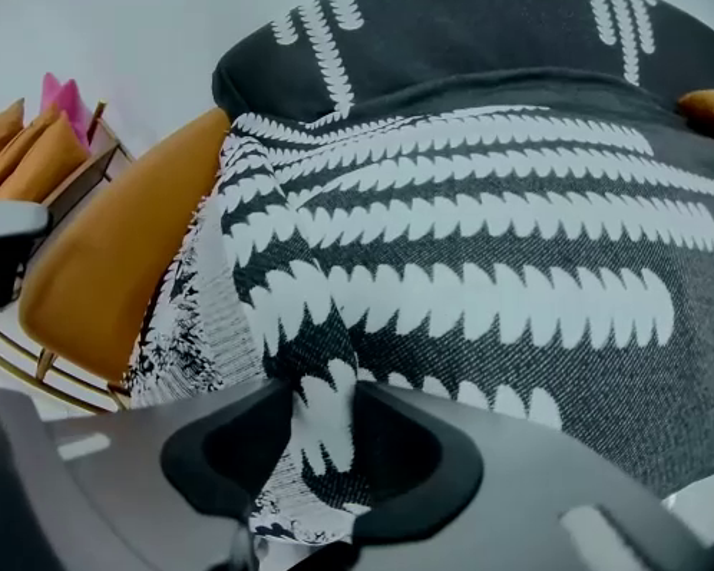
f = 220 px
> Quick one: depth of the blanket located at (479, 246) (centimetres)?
11.7
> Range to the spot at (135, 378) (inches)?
6.8
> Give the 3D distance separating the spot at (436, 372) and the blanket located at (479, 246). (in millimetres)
74
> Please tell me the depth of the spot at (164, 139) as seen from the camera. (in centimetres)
25.6
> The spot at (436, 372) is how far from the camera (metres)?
0.091
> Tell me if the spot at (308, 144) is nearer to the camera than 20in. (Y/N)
Y
